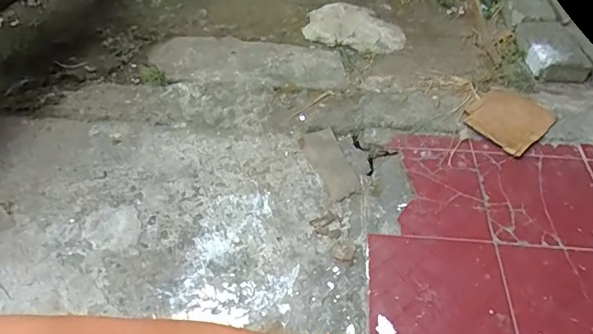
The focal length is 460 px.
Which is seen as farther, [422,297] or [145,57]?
[145,57]

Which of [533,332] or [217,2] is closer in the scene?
[533,332]

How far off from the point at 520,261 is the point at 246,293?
42.6 centimetres

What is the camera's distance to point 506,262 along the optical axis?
0.71 meters

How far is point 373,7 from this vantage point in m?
1.30

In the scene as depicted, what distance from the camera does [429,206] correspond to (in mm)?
784

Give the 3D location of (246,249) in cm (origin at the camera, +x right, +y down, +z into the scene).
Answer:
(-8.2, 13.5, 75.6)

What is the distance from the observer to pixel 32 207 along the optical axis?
826 mm

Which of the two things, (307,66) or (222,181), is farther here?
(307,66)

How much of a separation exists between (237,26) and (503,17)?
72.4cm

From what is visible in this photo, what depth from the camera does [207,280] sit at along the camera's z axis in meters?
0.71

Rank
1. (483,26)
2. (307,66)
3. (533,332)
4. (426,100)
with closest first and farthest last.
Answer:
(533,332) < (426,100) < (307,66) < (483,26)

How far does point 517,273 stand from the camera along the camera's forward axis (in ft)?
2.28

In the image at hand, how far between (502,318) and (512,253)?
118 millimetres

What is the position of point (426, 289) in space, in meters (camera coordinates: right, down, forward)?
(0.190, 0.179, 0.674)

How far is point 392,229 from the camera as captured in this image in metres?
0.76

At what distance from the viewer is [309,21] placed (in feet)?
4.02

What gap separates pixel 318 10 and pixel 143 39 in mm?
479

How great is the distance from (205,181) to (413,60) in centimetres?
59.0

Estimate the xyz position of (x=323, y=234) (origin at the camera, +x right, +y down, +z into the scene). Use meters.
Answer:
(0.046, 0.115, 0.778)

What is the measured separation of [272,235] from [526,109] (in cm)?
60.6

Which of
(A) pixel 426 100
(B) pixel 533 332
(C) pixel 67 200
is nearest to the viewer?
(B) pixel 533 332

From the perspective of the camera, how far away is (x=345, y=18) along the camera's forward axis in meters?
1.23
